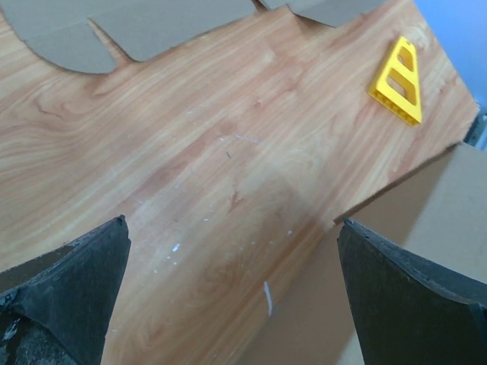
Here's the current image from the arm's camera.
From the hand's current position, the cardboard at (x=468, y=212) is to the right.
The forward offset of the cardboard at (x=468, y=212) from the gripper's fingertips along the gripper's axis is 38mm.
